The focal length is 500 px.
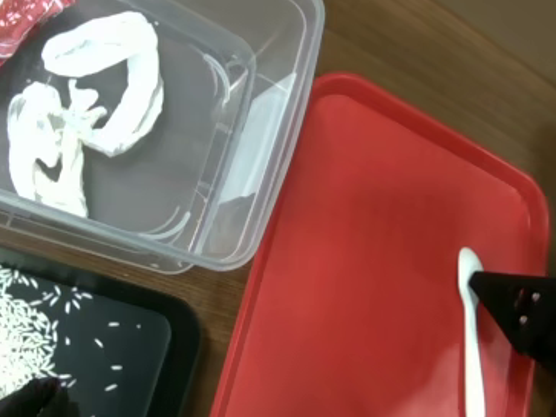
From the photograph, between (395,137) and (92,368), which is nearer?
(92,368)

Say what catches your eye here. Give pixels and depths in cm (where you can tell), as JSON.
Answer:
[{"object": "spoon", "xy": [472, 342], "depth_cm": 43.6}, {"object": "clear bin", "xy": [268, 68]}]

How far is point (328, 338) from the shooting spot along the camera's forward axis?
15.02 inches

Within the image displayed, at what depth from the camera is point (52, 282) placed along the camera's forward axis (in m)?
0.31

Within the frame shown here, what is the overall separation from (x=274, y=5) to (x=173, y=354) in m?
0.24

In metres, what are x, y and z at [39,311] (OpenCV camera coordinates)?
(-0.143, 0.062, 0.306)

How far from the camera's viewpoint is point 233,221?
0.983 ft

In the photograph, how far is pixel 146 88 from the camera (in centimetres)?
33.5

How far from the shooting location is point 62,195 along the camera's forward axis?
307 mm

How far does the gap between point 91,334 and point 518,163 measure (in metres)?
0.43

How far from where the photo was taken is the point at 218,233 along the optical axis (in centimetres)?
32.5

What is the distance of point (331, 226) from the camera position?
15.73 inches

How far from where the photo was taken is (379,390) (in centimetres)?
39.2

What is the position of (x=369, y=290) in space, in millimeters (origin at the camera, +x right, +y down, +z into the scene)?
(76, 68, 405)

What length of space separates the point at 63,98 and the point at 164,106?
6.7cm

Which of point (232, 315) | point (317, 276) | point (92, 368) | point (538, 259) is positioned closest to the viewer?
point (92, 368)

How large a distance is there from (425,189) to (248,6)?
22.1cm

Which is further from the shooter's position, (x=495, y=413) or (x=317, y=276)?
(x=495, y=413)
